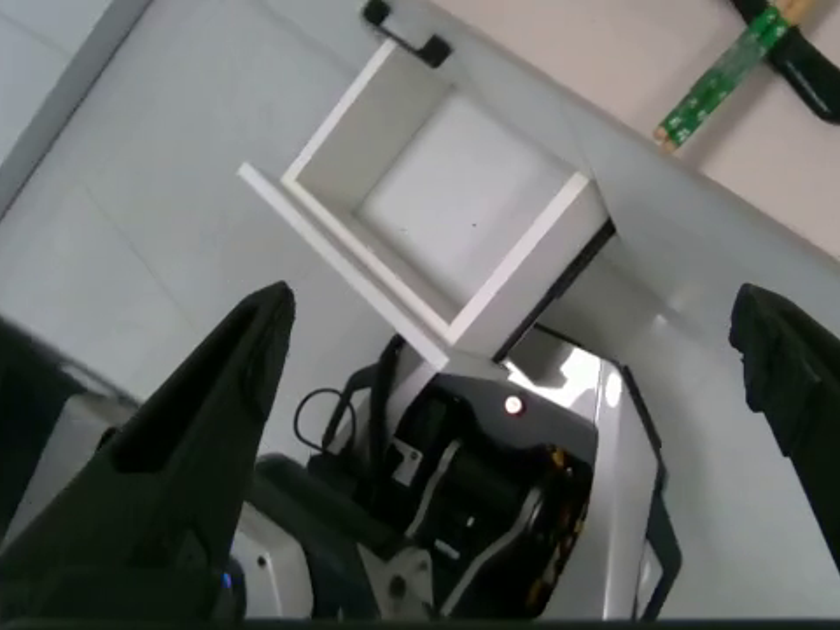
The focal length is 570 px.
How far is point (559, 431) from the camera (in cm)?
83.8
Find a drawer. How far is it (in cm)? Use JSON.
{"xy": [447, 212], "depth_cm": 78.2}
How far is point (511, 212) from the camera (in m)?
0.746
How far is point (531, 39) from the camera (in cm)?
31.2
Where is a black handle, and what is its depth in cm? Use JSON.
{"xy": [835, 97], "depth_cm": 24.4}
